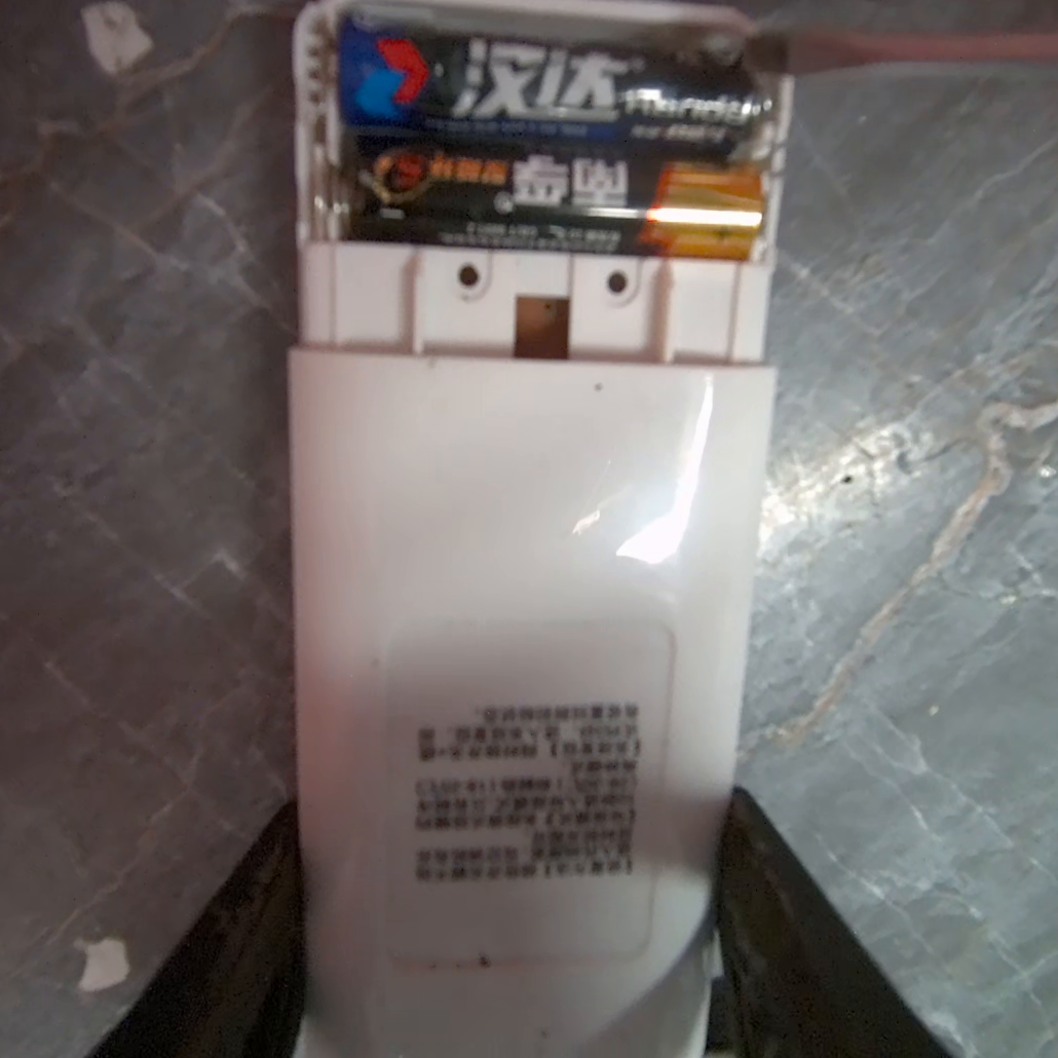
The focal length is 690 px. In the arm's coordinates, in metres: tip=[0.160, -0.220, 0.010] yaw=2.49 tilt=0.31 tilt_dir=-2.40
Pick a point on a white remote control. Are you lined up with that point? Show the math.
White remote control: pixel (524, 511)
Where the gripper would land: (504, 839)
Offset right in the image ≈ 0.001 m
Offset up in the image ≈ 0.046 m
Image right, in the arm's axes = (cos(yaw), sin(yaw)) = (cos(2.49), sin(2.49)) = (-0.795, 0.606)
Image up, in the arm's axes = (-sin(yaw), cos(yaw)) = (-0.606, -0.795)
Move = offset right × image right + offset up × image up = 0.001 × (-0.795, 0.606) + 0.046 × (-0.606, -0.795) = (-0.029, -0.036) m
Goal = tip + move = (0.160, -0.220) + (-0.029, -0.036) = (0.131, -0.256) m
Length of the move = √((-0.029)² + (-0.036)²) = 0.046 m
Lined up (within 0.02 m)? 0.046 ≥ 0.02, so no
